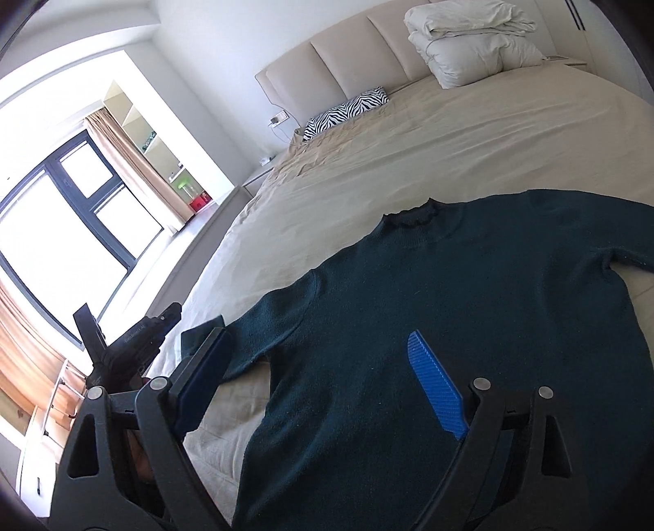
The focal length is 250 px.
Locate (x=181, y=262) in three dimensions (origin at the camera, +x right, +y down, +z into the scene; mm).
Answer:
(-926, -4, 1513)

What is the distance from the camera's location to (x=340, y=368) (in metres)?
0.293

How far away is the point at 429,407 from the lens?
20.0cm

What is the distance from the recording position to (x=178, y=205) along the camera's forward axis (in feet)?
7.669

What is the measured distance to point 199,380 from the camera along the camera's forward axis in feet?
0.251

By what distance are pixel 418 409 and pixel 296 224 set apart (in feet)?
1.820

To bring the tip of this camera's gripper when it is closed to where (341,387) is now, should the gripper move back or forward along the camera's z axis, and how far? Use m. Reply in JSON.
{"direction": "forward", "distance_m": 0.145}

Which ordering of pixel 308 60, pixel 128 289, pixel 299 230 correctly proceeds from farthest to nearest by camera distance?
pixel 128 289 > pixel 308 60 > pixel 299 230

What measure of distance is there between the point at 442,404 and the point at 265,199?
1.055 m

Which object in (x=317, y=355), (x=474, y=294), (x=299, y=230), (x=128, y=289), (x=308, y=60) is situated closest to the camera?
(x=474, y=294)

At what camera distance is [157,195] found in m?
2.161

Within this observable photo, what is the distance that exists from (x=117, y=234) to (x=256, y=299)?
97.64 inches

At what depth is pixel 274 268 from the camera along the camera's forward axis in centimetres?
57.0

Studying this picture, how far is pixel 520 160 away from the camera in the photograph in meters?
0.342

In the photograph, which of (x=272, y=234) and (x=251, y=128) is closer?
(x=272, y=234)

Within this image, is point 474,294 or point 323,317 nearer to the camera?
point 474,294

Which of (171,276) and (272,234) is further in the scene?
(171,276)

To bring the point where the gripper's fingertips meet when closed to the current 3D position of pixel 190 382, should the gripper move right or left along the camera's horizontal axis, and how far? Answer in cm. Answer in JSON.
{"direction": "left", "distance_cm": 4.6}

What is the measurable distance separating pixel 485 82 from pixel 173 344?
1.508 m

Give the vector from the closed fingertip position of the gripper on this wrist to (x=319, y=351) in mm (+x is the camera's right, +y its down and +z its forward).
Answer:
(-2, 85, 200)

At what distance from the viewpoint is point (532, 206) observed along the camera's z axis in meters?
0.265

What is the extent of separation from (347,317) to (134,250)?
2.691m

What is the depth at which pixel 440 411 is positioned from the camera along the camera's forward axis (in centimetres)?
7.1

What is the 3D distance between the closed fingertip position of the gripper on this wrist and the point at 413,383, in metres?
0.164

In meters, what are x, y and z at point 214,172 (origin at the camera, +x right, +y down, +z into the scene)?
(-0.955, -0.812, 2.039)

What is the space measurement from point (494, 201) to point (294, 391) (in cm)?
40.8

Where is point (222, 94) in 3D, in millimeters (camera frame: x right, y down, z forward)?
(-883, -1515, 1793)
